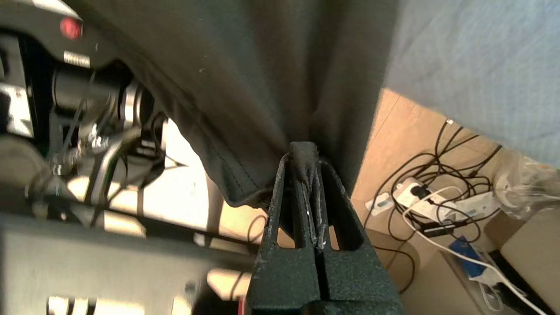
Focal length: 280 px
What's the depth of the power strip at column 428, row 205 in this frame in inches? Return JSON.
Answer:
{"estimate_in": 34.8}
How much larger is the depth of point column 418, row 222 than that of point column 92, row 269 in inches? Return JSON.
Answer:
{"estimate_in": 30.4}
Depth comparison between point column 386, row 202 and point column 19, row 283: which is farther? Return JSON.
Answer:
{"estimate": "point column 386, row 202"}
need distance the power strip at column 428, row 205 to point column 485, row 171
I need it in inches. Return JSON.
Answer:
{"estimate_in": 7.5}
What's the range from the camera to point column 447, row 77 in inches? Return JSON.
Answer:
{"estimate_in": 8.1}
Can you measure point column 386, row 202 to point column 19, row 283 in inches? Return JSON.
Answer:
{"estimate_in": 35.5}
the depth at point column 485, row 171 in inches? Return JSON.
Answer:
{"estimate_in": 33.0}
